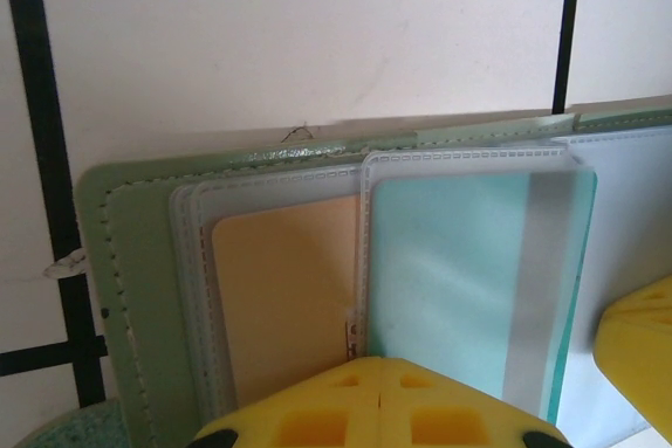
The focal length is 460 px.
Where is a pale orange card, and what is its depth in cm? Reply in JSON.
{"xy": [285, 260], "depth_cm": 8.3}
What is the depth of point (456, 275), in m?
0.098
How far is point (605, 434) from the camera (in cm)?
14.6
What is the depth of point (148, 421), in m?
0.081
